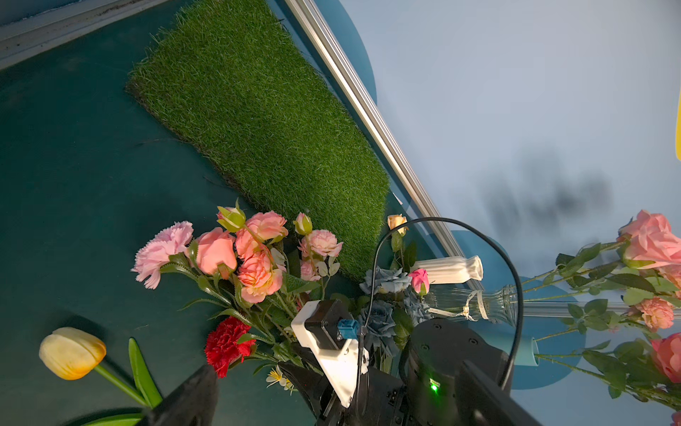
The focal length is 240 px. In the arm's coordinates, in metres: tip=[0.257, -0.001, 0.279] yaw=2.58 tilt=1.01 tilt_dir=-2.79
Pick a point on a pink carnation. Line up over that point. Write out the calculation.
Pink carnation: at (171, 240)
Going straight down, the gripper lands at: (178, 321)
Error right in the picture ≈ -0.028 m
Error up in the picture ≈ 0.077 m
Picture right, in the arm's axes = (cos(yaw), sin(yaw)) = (cos(2.58), sin(2.58)) = (-0.846, 0.533)
Picture up, in the arm's axes = (-sin(yaw), cos(yaw)) = (-0.533, -0.846)
Move = error right × picture right + error up × picture up = -0.028 × (-0.846, 0.533) + 0.077 × (-0.533, -0.846) = (-0.017, -0.080) m
Goal = tip + move = (0.257, -0.001) + (-0.017, -0.080) = (0.240, -0.081) m
Length of the move = √((-0.017)² + (-0.080)²) = 0.082 m
Lined up before moving (within 0.02 m)? 0.082 ≥ 0.02, so no
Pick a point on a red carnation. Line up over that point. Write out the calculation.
Red carnation: at (223, 351)
Going straight down, the gripper lands at: (178, 321)
Error right in the picture ≈ 0.040 m
Error up in the picture ≈ -0.030 m
Picture right, in the arm's axes = (cos(yaw), sin(yaw)) = (cos(2.58), sin(2.58)) = (-0.846, 0.533)
Picture up, in the arm's axes = (-sin(yaw), cos(yaw)) = (-0.533, -0.846)
Move = error right × picture right + error up × picture up = 0.040 × (-0.846, 0.533) + (-0.030) × (-0.533, -0.846) = (-0.018, 0.047) m
Goal = tip + move = (0.257, -0.001) + (-0.018, 0.047) = (0.239, 0.046) m
Length of the move = √((-0.018)² + 0.047²) = 0.050 m
Lined up before moving (within 0.02 m)? 0.050 ≥ 0.02, so no
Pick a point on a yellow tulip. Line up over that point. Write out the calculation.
Yellow tulip: at (72, 351)
Going straight down, the gripper lands at: (178, 321)
Error right in the picture ≈ -0.082 m
Error up in the picture ≈ -0.018 m
Picture right, in the arm's axes = (cos(yaw), sin(yaw)) = (cos(2.58), sin(2.58)) = (-0.846, 0.533)
Picture up, in the arm's axes = (-sin(yaw), cos(yaw)) = (-0.533, -0.846)
Move = error right × picture right + error up × picture up = -0.082 × (-0.846, 0.533) + (-0.018) × (-0.533, -0.846) = (0.079, -0.028) m
Goal = tip + move = (0.257, -0.001) + (0.079, -0.028) = (0.336, -0.029) m
Length of the move = √(0.079² + (-0.028)²) = 0.084 m
Lined up before moving (within 0.02 m)? 0.084 ≥ 0.02, so no
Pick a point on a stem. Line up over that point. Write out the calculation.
Stem: at (100, 369)
Going straight down, the gripper lands at: (178, 321)
Error right in the picture ≈ -0.061 m
Error up in the picture ≈ -0.037 m
Picture right, in the arm's axes = (cos(yaw), sin(yaw)) = (cos(2.58), sin(2.58)) = (-0.846, 0.533)
Picture up, in the arm's axes = (-sin(yaw), cos(yaw)) = (-0.533, -0.846)
Move = error right × picture right + error up × picture up = -0.061 × (-0.846, 0.533) + (-0.037) × (-0.533, -0.846) = (0.071, -0.001) m
Goal = tip + move = (0.257, -0.001) + (0.071, -0.001) = (0.328, -0.002) m
Length of the move = √(0.071² + (-0.001)²) = 0.071 m
Lined up before moving (within 0.02 m)? 0.071 ≥ 0.02, so no
